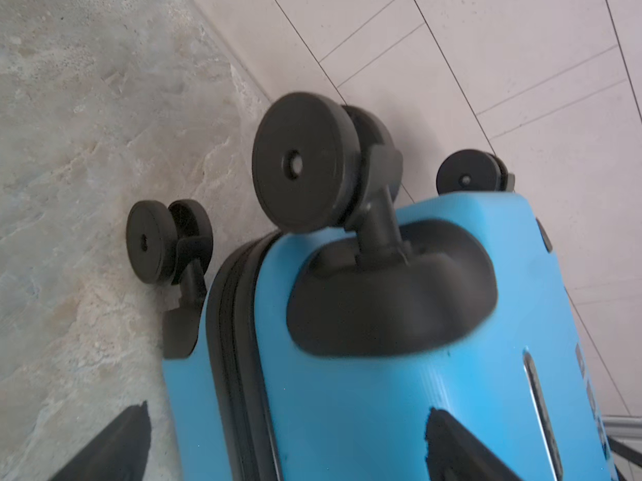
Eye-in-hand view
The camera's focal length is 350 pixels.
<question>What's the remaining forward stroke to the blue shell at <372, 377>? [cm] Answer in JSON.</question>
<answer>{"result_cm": 3.2}</answer>
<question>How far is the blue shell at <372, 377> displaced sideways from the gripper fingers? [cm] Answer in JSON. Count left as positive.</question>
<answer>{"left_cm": -3.3}</answer>
